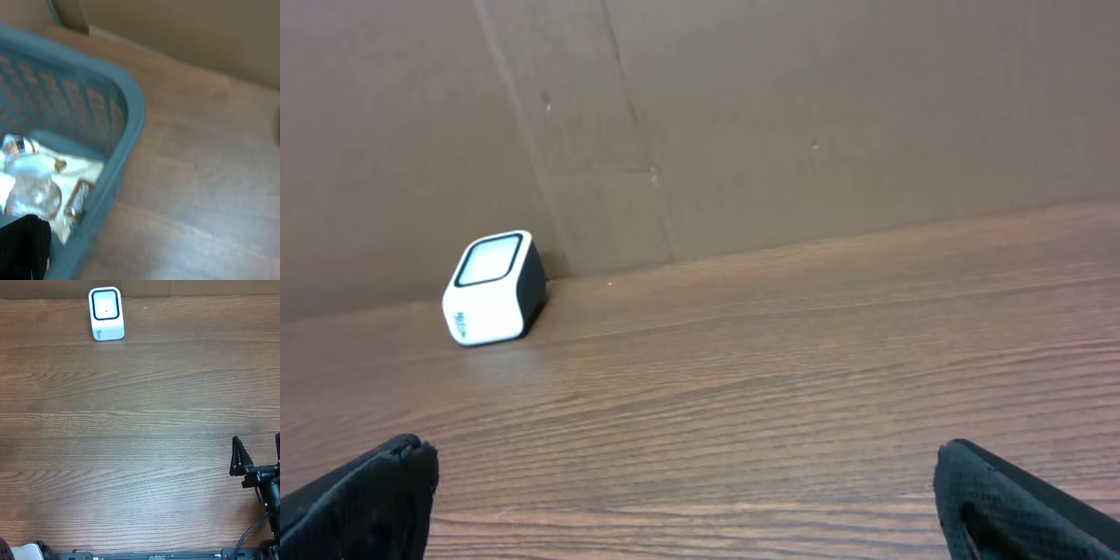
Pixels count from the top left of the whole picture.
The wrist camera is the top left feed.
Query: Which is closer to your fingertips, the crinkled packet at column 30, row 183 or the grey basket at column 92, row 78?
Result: The grey basket
